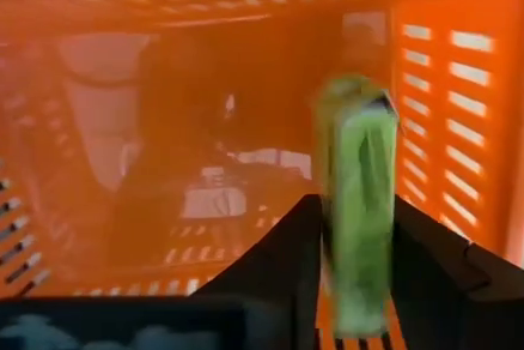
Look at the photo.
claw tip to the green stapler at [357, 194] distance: 0.031 metres
